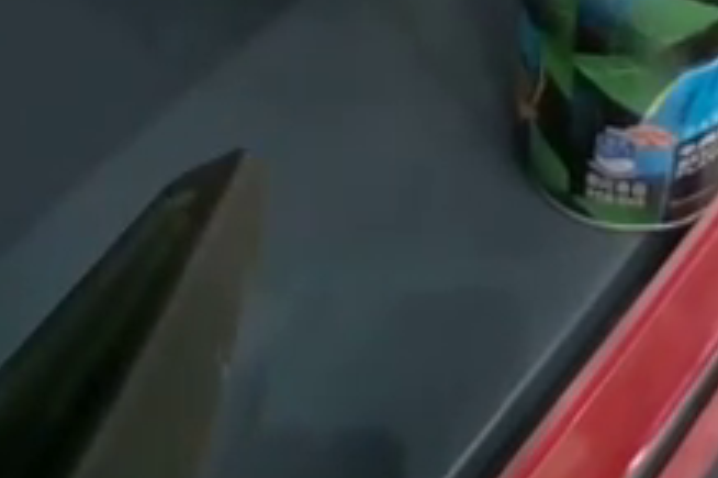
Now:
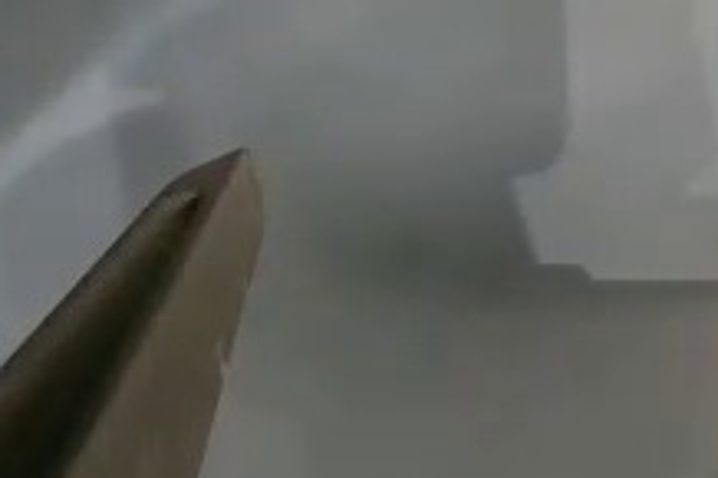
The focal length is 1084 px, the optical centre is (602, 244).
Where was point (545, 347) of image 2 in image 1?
[349, 258]
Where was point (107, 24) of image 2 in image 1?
[106, 143]
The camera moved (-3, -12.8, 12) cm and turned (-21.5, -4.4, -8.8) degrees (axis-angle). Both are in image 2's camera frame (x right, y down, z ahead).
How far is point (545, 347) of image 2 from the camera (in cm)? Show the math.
Match in image 1: (349, 258)
Lens distortion: small
Without the rotation = (349, 258) rotated by (21.5, 4.4, 8.8) degrees = (454, -199)
Parallax in y = -199 - 347 = -546 px
Pixels from centre = -199 - 244 = -443 px
Depth = (focal length * move down - pixels from centre * move ahead) / parallax = (1084 * (-12.8) - (-443) * 12) / (-546) = (-13875.2 - (-5316)) / (-546) = -8559.2 / (-546) = 15.7 cm
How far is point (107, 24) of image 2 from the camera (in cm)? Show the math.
Match in image 1: (106, 143)
Lens distortion: small
Without the rotation = (106, 143) rotated by (21.5, 4.4, 8.8) degrees = (204, -372)
Parallax in y = -372 - 24 = -396 px
Pixels from centre = -372 - 244 = -616 px
Depth = (focal length * move down - pixels from centre * move ahead) / parallax = (1084 * (-12.8) - (-616) * 12) / (-396) = (-13875.2 - (-7392)) / (-396) = -6483.2 / (-396) = 16.4 cm
